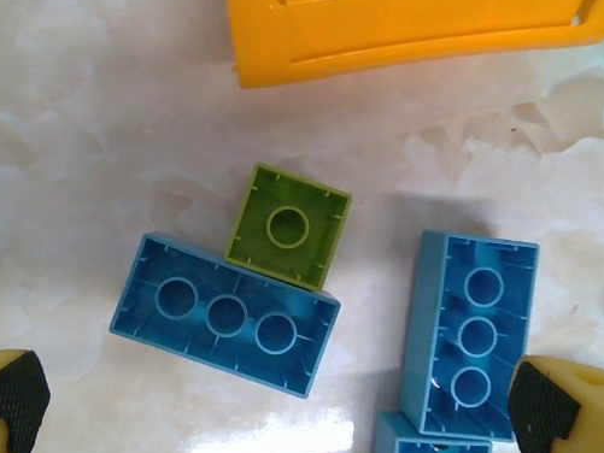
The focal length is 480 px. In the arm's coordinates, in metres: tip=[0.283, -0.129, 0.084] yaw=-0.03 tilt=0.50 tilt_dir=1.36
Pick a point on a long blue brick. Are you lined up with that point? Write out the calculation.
Long blue brick: at (226, 315)
Where the gripper would land: (257, 319)
Error right in the image ≈ -0.009 m
Error up in the image ≈ 0.001 m
Image right, in the arm's axes = (cos(yaw), sin(yaw)) = (cos(-0.03), sin(-0.03)) = (1.000, -0.030)
Image up, in the arm's axes = (-sin(yaw), cos(yaw)) = (0.030, 1.000)
Move = error right · image right + error up · image up = -0.009 · (1.000, -0.030) + 0.001 · (0.030, 1.000) = (-0.009, 0.001) m
Target = tip + move = (0.283, -0.129) + (-0.009, 0.001) = (0.274, -0.128) m
Length of the move = √((-0.009)² + 0.001²) = 0.009 m
Lined up (within 0.02 m)? 0.009 < 0.02, so yes
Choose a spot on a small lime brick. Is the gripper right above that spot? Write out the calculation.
Small lime brick: at (288, 227)
Where the gripper would land: (257, 319)
Error right in the image ≈ 0.010 m
Error up in the image ≈ 0.028 m
Image right, in the arm's axes = (cos(yaw), sin(yaw)) = (cos(-0.03), sin(-0.03)) = (1.000, -0.030)
Image up, in the arm's axes = (-sin(yaw), cos(yaw)) = (0.030, 1.000)
Move = error right · image right + error up · image up = 0.010 · (1.000, -0.030) + 0.028 · (0.030, 1.000) = (0.011, 0.028) m
Target = tip + move = (0.283, -0.129) + (0.011, 0.028) = (0.294, -0.101) m
Length of the move = √(0.011² + 0.028²) = 0.030 m
Lined up (within 0.02 m)? 0.030 ≥ 0.02, so no
